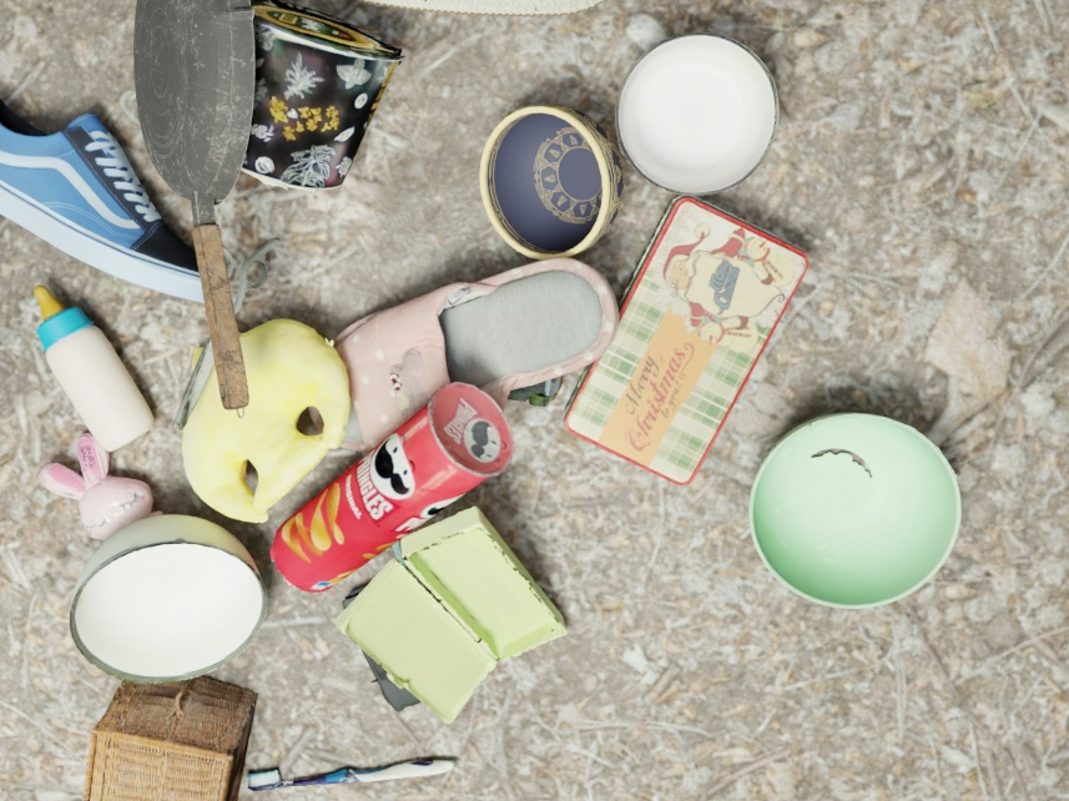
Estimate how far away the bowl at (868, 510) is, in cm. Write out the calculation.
Opposite edges: (749, 510), (961, 510)
Physical span ≈ 16.2 cm
Apparent span = 961 - 749 = 212 px
Focal length ≈ 1140 px
Distance = focal length * physical span / apparent span = 1140 * 16.2 / 212 = 87.1 cm
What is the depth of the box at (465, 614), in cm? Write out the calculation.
Opposite edges: (374, 673), (520, 560)
Physical span ≈ 14.3 cm
Apparent span = sqrt((520 - 374)^2 + (673 - 560)^2) = 185 px
Distance = focal length * physical span / apparent span = 1140 * 14.3 / 185 = 88.1 cm
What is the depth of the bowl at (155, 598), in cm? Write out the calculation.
Opposite edges: (69, 606), (266, 606)
Physical span ≈ 16.0 cm
Apparent span = 266 - 69 = 197 px
Distance = focal length * physical span / apparent span = 1140 * 16.0 / 197 = 92.6 cm
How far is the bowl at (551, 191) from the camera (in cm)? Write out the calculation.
Opposite edges: (549, 106), (549, 259)
Physical span ≈ 11.4 cm
Apparent span = 259 - 106 = 153 px
Distance = focal length * physical span / apparent span = 1140 * 11.4 / 153 = 84.9 cm
